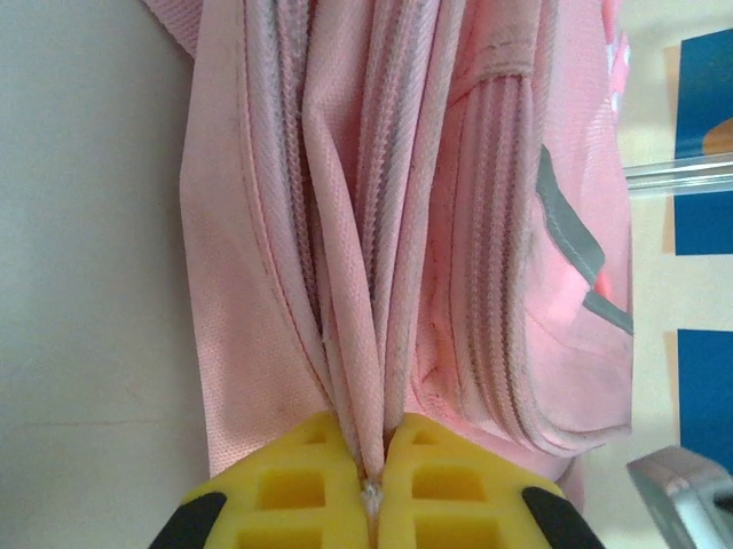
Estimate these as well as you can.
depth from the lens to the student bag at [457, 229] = 3.7 in
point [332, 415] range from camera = 3.4 in
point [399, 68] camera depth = 2.9 in
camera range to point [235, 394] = 4.1 in
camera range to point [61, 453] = 3.4 in
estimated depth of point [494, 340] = 3.8 in
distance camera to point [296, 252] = 3.2 in
